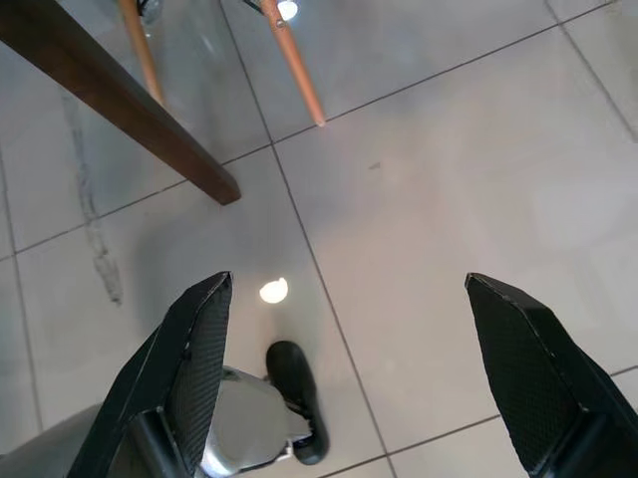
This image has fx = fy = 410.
Of the two, the surface at (120,82) and the surface at (396,450), which is closest to the camera? Answer: The surface at (120,82)
depth from camera for the surface at (407,30) Answer: Roughly 791mm
How far back from the lens is the surface at (294,355)? Answer: Roughly 656mm
